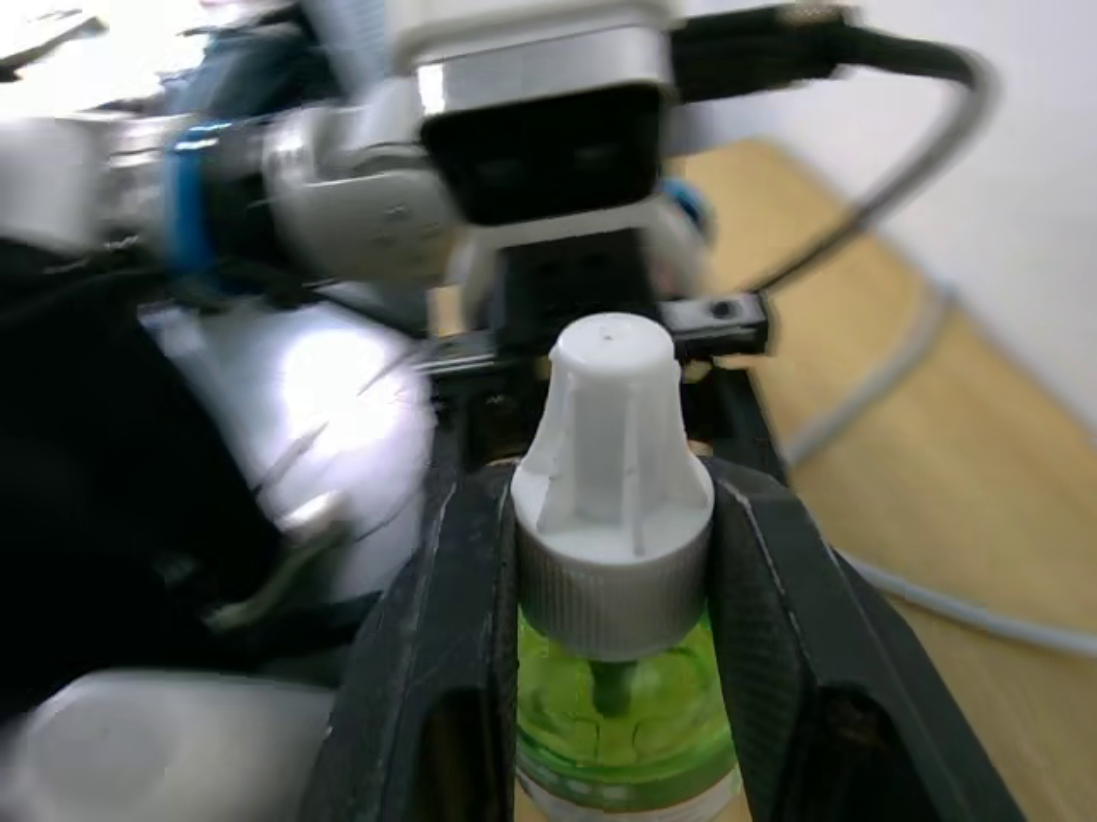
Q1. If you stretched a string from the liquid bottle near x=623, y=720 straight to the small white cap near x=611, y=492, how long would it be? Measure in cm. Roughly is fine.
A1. 4 centimetres

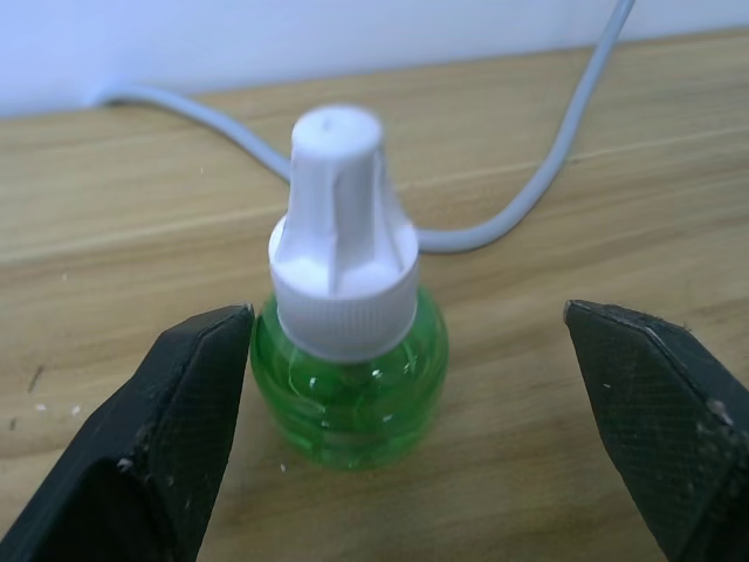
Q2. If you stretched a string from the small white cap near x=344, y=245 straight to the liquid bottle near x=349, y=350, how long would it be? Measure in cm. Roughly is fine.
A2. 2 centimetres

